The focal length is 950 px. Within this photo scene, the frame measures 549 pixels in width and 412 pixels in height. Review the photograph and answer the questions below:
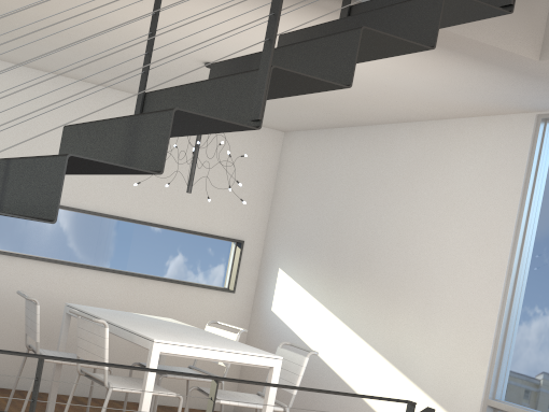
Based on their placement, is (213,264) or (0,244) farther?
(213,264)

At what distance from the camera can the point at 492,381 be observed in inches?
200

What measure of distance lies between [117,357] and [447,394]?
8.41 feet

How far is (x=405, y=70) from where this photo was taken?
4.71 metres

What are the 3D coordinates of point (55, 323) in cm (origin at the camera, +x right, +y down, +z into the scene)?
(-154, 82, 657)

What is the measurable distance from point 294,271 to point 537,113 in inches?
91.8

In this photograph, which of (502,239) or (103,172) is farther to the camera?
(502,239)

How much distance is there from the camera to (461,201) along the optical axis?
5.53 metres

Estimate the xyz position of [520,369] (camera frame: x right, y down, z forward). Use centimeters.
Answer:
(125, 84, 499)

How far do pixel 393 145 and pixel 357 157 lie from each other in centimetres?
38

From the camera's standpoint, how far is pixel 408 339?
5677 mm

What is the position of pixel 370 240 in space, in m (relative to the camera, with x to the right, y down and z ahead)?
(0.61, 0.22, 6.19)

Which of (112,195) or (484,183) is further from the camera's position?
(112,195)

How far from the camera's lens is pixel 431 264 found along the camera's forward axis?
18.5 feet

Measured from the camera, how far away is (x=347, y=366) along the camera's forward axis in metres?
6.14

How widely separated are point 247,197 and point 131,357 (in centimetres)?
150

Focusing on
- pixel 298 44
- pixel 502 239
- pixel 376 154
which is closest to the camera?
pixel 298 44

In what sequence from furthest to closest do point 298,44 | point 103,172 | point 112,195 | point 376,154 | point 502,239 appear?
point 112,195 → point 376,154 → point 502,239 → point 298,44 → point 103,172

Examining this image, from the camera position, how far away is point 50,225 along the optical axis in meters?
6.62

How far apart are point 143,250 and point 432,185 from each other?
7.47ft

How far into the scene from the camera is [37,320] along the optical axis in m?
5.03

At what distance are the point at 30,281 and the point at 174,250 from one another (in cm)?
115

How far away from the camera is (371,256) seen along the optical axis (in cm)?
615
